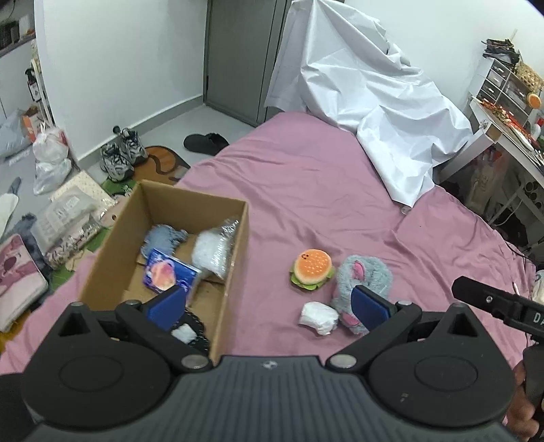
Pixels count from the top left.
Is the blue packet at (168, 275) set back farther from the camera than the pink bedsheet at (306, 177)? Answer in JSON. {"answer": false}
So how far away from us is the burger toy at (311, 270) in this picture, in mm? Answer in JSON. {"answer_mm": 333}
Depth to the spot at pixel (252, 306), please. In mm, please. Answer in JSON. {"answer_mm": 322}
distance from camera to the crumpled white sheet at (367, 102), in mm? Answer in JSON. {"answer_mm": 634}
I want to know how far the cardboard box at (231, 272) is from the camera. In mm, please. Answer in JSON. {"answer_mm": 246}
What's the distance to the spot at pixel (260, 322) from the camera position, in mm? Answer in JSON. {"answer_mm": 309}
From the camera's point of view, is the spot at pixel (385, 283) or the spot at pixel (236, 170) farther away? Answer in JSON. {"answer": "spot at pixel (236, 170)"}
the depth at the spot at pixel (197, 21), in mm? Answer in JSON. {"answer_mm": 1031}
